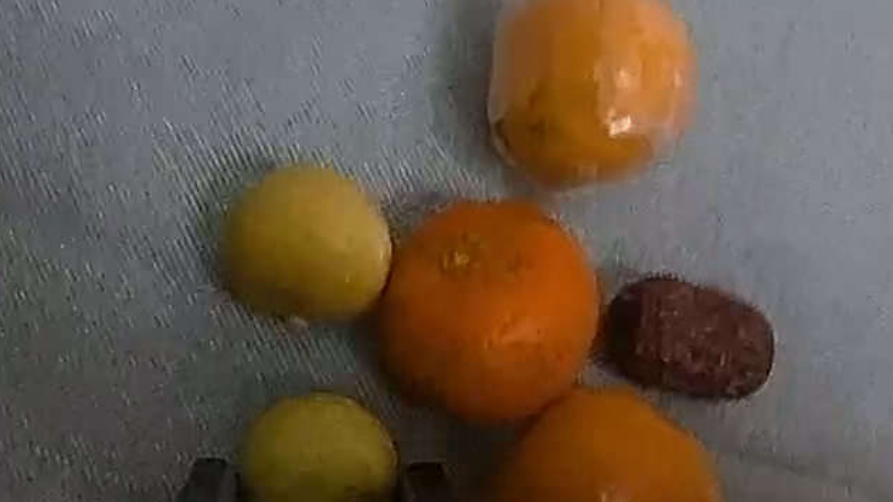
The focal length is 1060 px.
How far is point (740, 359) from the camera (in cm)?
18.4
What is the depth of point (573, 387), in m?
0.170
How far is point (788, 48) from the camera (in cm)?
22.4
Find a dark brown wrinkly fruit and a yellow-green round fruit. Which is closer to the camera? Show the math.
Dark brown wrinkly fruit: pixel (675, 336), depth: about 18.1 cm
Yellow-green round fruit: pixel (321, 458), depth: about 14.4 cm
Depths: 14.4 < 18.1
Closer to the camera: yellow-green round fruit
